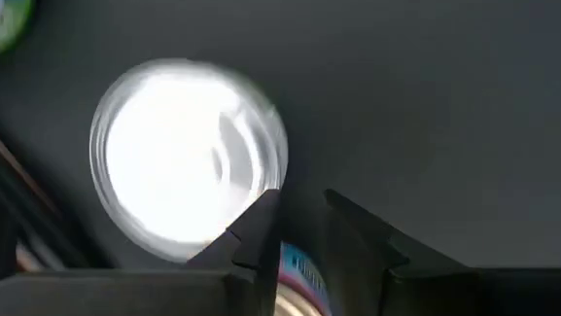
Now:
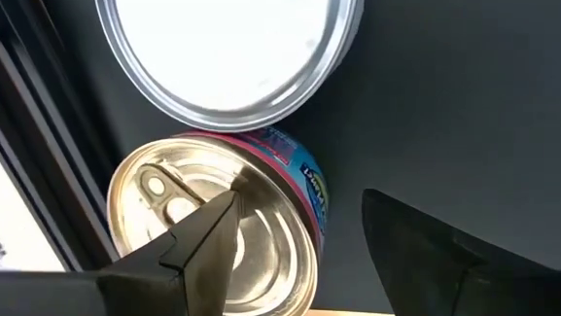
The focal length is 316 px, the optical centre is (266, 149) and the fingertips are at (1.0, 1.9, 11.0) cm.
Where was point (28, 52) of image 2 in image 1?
[44, 242]
